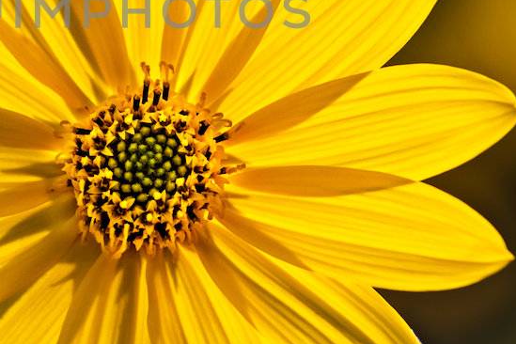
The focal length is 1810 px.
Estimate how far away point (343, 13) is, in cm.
15.6
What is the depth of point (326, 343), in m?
0.154
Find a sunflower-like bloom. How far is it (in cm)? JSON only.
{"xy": [135, 172], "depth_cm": 17.2}
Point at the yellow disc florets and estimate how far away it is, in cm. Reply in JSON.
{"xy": [147, 168], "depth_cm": 17.2}
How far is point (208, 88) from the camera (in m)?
0.170
